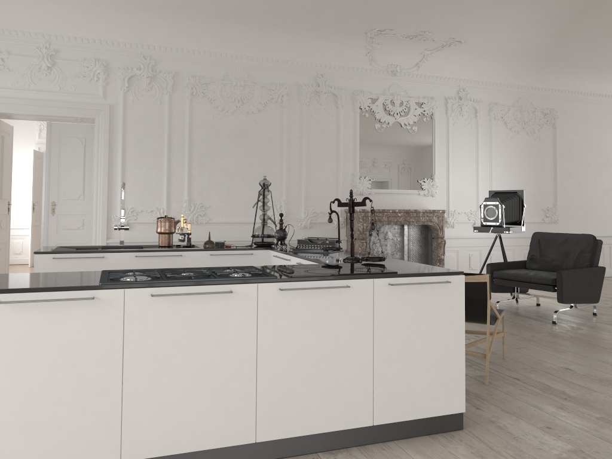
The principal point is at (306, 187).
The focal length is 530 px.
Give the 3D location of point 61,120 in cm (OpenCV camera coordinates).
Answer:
(-331, -91, 717)

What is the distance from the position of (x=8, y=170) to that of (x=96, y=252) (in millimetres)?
4192

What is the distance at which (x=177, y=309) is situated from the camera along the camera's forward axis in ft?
8.05

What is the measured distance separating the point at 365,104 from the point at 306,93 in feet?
3.30

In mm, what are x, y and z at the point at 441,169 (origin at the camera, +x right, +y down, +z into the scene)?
(2265, -297, 8802)

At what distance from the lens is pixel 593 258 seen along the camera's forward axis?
625 cm

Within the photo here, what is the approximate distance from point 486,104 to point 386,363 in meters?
7.29

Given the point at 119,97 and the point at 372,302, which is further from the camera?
the point at 119,97

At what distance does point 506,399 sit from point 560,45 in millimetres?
6563

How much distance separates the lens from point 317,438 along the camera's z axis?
2676 millimetres

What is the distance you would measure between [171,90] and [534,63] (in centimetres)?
614

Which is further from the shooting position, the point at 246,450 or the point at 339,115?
the point at 339,115

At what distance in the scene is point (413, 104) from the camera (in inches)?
341

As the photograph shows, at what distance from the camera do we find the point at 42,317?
7.43 feet

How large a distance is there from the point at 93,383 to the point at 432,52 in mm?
7482

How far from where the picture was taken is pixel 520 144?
369 inches

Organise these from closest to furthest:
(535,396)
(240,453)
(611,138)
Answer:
(240,453)
(535,396)
(611,138)

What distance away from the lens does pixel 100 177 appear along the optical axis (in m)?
6.98

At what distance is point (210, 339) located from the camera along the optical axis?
2501 millimetres

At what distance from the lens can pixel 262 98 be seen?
25.5 ft

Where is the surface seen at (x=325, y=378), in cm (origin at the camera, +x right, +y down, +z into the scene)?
(10, 97, 269)

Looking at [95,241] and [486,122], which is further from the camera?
[486,122]

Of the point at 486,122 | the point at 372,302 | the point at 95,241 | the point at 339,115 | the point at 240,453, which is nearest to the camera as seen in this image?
the point at 240,453
